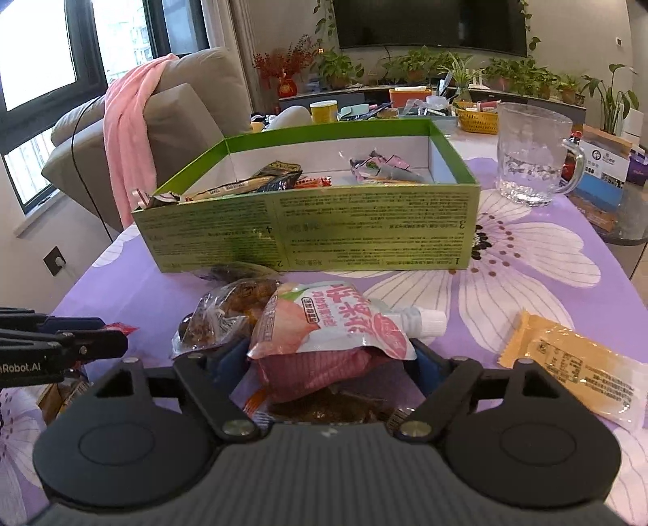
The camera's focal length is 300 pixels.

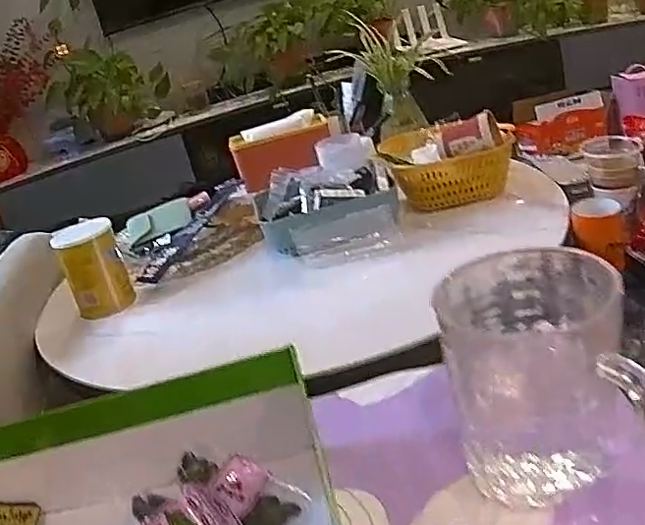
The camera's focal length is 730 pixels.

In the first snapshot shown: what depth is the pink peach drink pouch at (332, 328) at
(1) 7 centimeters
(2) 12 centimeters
2
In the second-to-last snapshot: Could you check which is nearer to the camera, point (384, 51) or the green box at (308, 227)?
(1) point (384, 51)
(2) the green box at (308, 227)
2
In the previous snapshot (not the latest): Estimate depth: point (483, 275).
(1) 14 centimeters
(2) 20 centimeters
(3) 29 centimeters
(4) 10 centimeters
2
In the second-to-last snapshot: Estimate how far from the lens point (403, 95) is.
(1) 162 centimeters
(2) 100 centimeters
2
